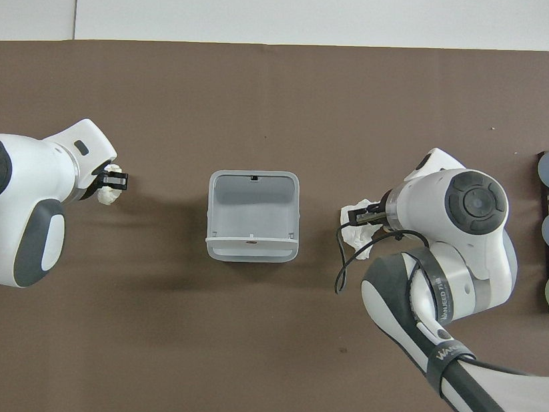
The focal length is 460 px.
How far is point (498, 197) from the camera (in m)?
0.502
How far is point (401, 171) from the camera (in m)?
0.896
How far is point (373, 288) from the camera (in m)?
0.550
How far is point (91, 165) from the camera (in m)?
0.620
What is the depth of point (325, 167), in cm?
89.5
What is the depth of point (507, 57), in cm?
93.0
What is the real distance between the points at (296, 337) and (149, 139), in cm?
47.5
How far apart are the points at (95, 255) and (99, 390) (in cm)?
24.6
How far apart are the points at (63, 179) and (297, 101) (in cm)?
50.7
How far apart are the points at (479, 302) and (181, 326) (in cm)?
52.4
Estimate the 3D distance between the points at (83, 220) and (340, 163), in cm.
50.9
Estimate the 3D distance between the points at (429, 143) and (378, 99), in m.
0.135
